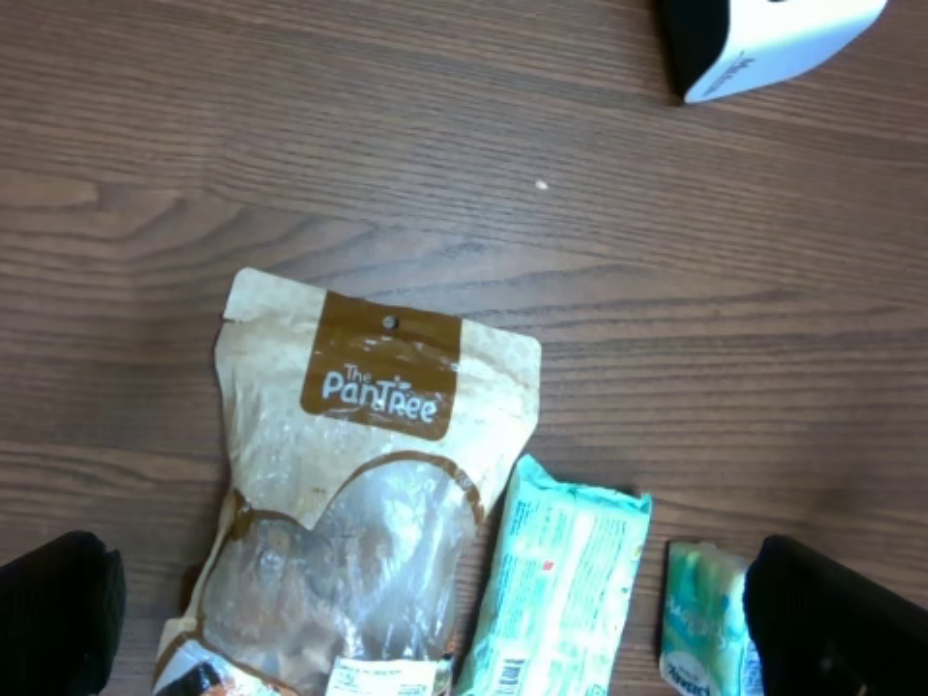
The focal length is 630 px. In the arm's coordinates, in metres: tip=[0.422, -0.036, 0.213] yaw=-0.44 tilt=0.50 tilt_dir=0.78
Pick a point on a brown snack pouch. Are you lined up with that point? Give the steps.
Brown snack pouch: at (372, 482)
Going straight down, the gripper lands at: (333, 429)
Gap right in the image ≈ 0.017 m
Gap up in the image ≈ -0.024 m
Image right, in the arm's axes = (cos(yaw), sin(yaw)) = (cos(-0.44), sin(-0.44)) = (0.905, -0.426)
Image up, in the arm's axes = (-sin(yaw), cos(yaw)) = (0.426, 0.905)
Move = gap right × image right + gap up × image up = 0.017 × (0.905, -0.426) + (-0.024) × (0.426, 0.905) = (0.005, -0.029) m
Goal = tip + move = (0.422, -0.036) + (0.005, -0.029) = (0.427, -0.065) m
Distance to move = √(0.005² + (-0.029)²) = 0.029 m
Lined up (within 0.02 m)? 0.029 ≥ 0.02, so no
